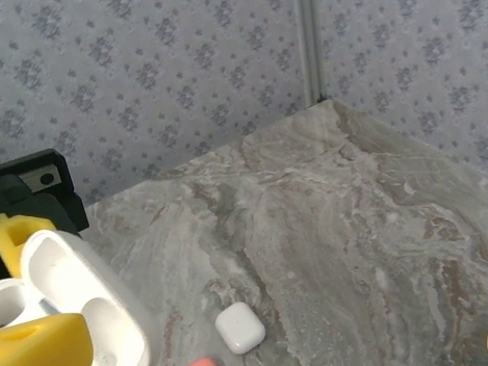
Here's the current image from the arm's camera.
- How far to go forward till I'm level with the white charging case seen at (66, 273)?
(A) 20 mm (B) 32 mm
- B
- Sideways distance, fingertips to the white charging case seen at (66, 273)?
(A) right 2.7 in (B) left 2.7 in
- B
